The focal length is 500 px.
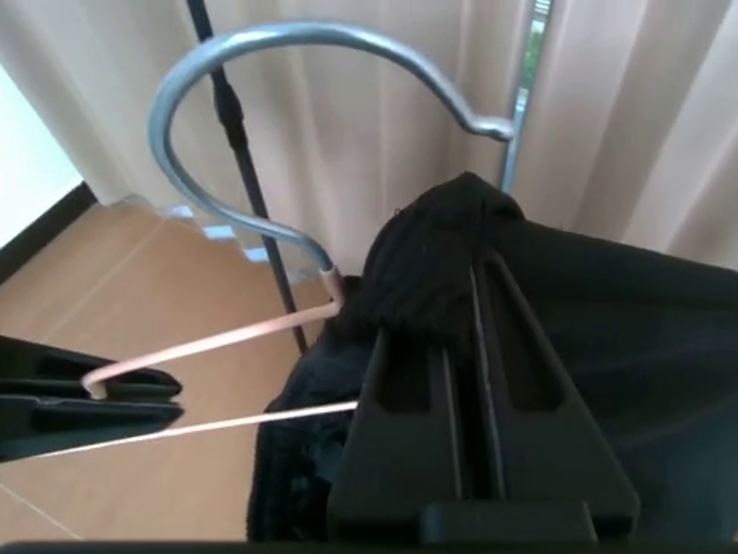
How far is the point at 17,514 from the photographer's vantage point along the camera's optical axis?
1.19 m

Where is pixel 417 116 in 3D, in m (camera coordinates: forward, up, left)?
(0.803, 0.262, -0.081)

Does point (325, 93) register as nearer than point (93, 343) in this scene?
Yes

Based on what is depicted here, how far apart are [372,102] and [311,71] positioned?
12.3cm

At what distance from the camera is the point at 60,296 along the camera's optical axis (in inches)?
64.85

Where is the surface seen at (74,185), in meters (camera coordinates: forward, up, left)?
(1.817, 0.321, 1.024)

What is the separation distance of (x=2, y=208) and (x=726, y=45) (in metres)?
1.87

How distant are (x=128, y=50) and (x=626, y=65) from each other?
3.326ft

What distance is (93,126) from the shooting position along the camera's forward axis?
152.1 centimetres

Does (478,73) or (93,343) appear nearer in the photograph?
(478,73)

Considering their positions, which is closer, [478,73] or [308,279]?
[478,73]

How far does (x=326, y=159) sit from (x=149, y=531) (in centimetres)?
93.4

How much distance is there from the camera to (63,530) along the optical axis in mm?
1172

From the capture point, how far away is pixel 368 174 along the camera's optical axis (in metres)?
0.98

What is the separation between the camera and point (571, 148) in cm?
69.5

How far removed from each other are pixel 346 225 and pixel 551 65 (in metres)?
0.64

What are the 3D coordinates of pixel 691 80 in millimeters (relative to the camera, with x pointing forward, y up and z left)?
(524, 222, -363)

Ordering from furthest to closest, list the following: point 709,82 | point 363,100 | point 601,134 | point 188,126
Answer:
point 188,126 > point 363,100 > point 601,134 > point 709,82

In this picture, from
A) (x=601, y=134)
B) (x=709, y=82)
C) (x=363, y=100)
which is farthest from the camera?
(x=363, y=100)

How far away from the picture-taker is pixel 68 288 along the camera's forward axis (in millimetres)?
1663

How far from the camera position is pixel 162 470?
1261 millimetres

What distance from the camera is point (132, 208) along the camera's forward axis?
1.87 m

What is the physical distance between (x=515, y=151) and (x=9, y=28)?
1334 mm
